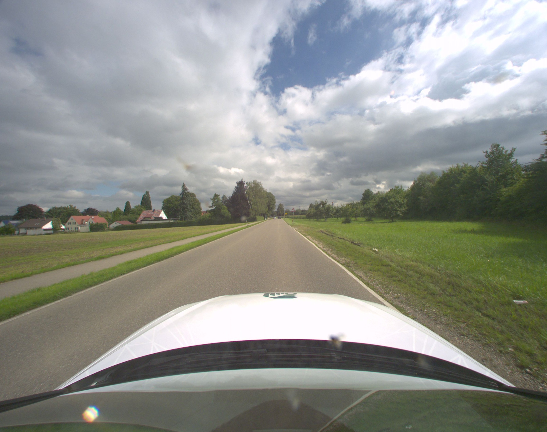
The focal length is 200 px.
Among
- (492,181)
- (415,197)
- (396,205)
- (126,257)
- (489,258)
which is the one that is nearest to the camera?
(489,258)

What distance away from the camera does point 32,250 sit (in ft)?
79.4

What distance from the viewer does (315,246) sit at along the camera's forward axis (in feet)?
33.7

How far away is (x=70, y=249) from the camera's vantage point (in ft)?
76.8

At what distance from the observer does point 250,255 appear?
8027 mm

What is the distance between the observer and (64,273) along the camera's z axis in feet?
28.1

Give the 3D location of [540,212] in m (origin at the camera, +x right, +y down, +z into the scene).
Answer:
(25.33, -0.20, 19.70)

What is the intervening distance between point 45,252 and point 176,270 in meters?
26.6

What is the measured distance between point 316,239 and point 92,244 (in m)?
31.6

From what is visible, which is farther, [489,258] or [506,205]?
[506,205]

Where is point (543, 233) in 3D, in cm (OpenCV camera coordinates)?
(2030, 140, 1559)

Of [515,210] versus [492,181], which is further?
[492,181]

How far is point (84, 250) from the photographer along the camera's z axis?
779 inches

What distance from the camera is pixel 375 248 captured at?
8.77 meters

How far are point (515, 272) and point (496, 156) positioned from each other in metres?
40.7

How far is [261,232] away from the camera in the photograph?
18.8m

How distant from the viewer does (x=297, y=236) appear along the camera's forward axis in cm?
1484

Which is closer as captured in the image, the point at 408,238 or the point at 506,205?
the point at 408,238

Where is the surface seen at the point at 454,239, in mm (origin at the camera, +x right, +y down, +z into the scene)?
(8205, 1133, 9455)

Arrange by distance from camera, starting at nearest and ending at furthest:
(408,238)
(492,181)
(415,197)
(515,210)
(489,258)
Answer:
(489,258)
(408,238)
(515,210)
(492,181)
(415,197)

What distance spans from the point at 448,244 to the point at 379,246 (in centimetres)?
257

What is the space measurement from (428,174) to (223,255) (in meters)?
59.2

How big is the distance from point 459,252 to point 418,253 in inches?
41.7
